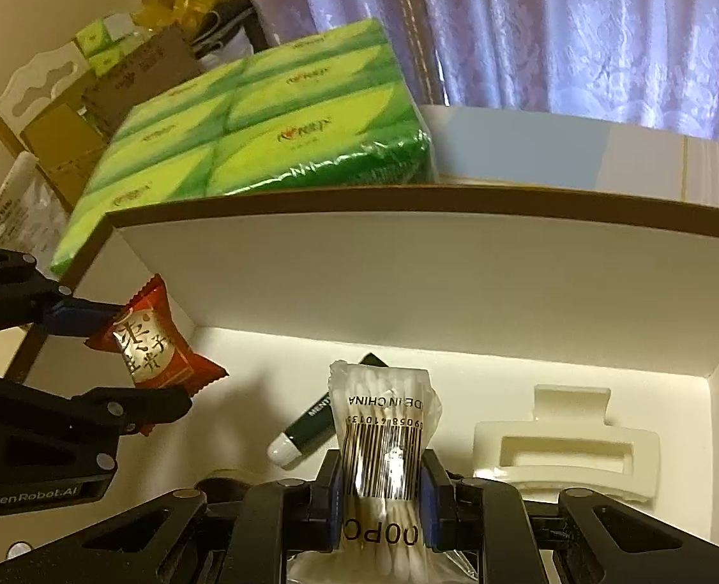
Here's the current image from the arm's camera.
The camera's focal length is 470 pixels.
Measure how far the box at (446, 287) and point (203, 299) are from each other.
It's about 160 millimeters.

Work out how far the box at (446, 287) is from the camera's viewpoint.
About 218 millimeters.

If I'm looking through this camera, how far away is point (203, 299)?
About 296 millimeters.

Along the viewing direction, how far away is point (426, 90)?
The camera is 1307 millimeters from point (426, 90).

